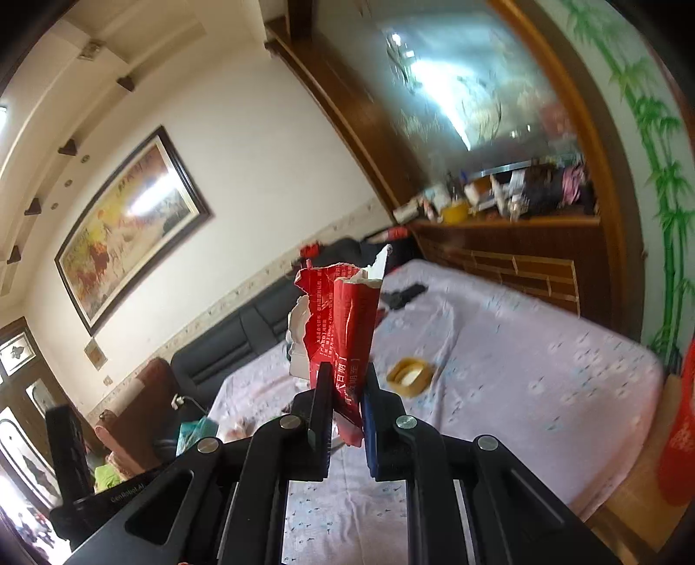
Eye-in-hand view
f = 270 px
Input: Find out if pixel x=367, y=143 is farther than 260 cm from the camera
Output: No
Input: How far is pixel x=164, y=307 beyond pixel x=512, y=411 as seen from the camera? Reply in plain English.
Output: Just about 167 cm.
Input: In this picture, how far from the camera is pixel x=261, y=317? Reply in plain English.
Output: About 181 cm.
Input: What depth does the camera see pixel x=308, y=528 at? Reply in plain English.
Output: The depth is 27 cm.
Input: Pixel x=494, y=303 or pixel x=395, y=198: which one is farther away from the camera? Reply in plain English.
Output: Farther: pixel x=395, y=198
